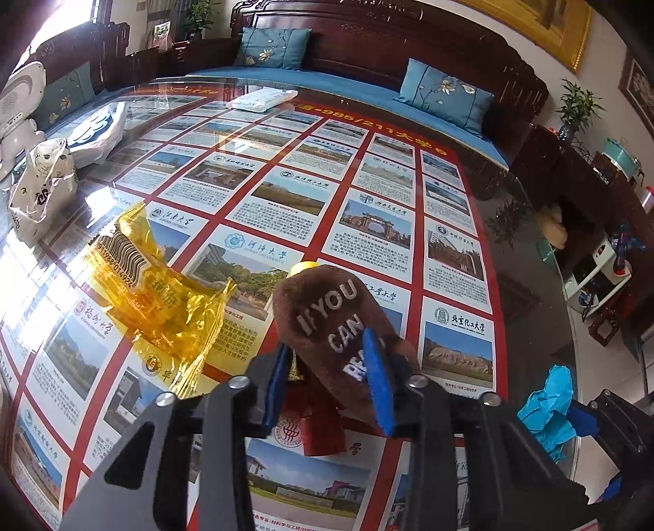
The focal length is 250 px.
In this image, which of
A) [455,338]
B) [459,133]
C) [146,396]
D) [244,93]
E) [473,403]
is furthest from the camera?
[459,133]

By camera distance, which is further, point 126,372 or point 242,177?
point 242,177

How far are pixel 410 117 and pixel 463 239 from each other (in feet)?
2.810

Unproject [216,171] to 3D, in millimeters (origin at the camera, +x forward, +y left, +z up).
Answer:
(224, 114, 103)

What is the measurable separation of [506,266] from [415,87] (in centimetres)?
125.1

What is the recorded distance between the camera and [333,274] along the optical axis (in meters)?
0.126

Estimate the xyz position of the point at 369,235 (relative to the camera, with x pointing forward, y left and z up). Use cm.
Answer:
(20.6, -3.5, 3.0)

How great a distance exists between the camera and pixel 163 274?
4.45 inches

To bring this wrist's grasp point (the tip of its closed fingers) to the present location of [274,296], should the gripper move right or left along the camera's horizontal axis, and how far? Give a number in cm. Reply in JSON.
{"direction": "left", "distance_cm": 2.4}

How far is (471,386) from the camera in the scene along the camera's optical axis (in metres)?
0.139

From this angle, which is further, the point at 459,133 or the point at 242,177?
the point at 459,133

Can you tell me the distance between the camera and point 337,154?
0.290m

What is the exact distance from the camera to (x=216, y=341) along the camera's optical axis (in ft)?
0.422

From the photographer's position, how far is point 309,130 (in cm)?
32.7

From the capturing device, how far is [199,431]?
0.062 m

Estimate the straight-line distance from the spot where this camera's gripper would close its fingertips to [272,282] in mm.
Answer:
54

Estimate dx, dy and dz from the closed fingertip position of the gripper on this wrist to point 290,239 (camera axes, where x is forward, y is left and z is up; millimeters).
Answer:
(56, 28, 60)

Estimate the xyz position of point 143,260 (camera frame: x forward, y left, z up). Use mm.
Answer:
(105, 96, 6)

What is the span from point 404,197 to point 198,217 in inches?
8.17

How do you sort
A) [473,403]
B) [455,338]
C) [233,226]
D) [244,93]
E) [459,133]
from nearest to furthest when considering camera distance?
1. [473,403]
2. [455,338]
3. [233,226]
4. [244,93]
5. [459,133]

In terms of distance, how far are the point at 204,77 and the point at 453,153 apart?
789 mm

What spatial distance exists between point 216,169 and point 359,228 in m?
0.160

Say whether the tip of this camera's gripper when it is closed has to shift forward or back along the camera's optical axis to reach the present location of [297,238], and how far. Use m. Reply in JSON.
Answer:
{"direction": "forward", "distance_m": 0.057}

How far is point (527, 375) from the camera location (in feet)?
0.490

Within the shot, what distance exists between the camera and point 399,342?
136mm

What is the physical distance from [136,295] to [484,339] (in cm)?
23.5

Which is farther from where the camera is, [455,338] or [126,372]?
[455,338]
